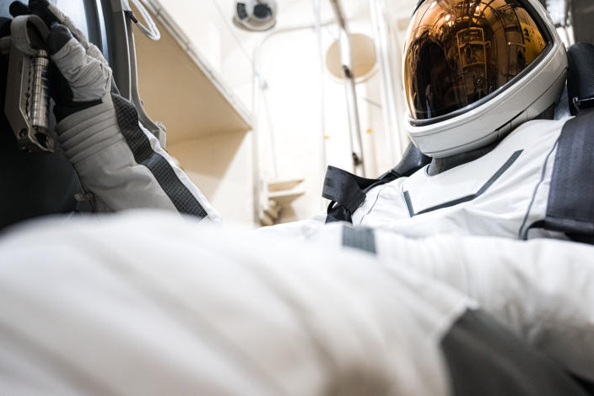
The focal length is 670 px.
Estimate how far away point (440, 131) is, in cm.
111.8
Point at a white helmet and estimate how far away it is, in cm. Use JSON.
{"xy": [478, 63], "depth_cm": 111.8}
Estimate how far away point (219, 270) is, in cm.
47.7
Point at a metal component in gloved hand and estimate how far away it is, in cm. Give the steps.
Pixel: (29, 84)
Opposite edges: (25, 15), (32, 150)
Size in pixels = sqrt((32 - 25)^2 + (150 - 15)^2) = 135 px
Real size: about 19.0 cm
Distance from the camera = focal length * real size / size in pixels = 670 * 19.0 / 135 = 94.3 cm
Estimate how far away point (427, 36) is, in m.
1.183
